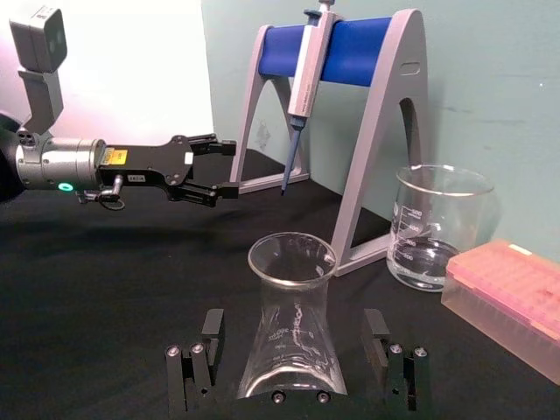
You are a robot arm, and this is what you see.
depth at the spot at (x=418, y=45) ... 33.2 cm
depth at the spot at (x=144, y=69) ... 95.8 cm
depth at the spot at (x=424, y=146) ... 39.7 cm
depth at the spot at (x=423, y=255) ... 35.9 cm
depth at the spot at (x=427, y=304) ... 35.5 cm
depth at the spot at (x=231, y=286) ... 38.1 cm
